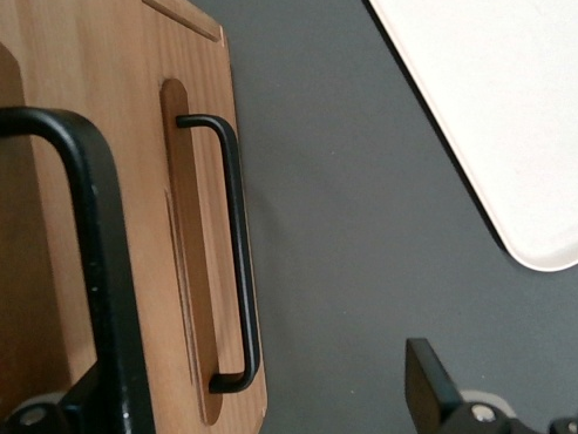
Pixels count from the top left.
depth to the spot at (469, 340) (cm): 39
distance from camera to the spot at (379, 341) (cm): 40
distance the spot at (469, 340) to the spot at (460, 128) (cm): 18
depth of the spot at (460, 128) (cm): 35
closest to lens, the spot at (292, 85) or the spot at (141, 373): spot at (141, 373)
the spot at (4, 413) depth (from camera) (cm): 12
